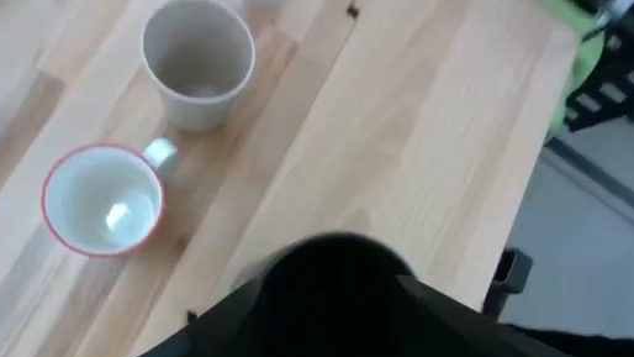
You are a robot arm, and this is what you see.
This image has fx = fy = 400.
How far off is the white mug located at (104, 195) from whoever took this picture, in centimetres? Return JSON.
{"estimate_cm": 30}
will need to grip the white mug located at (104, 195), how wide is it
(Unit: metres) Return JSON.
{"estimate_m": 0.08}
